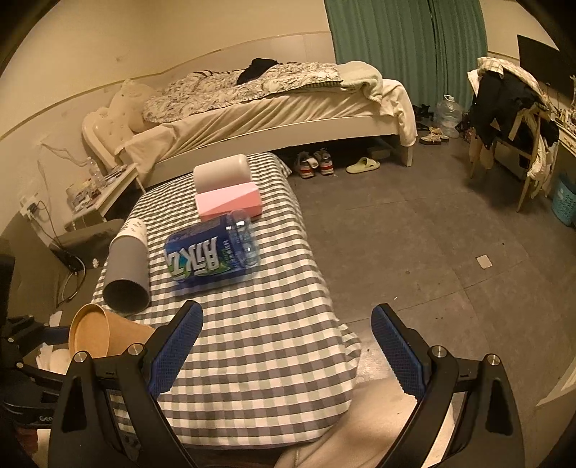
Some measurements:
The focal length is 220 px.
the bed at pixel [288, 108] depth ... 108.1 cm
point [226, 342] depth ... 21.0 cm
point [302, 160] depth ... 139.1 cm
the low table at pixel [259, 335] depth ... 21.1 cm
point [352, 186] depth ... 127.5 cm
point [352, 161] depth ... 146.6 cm
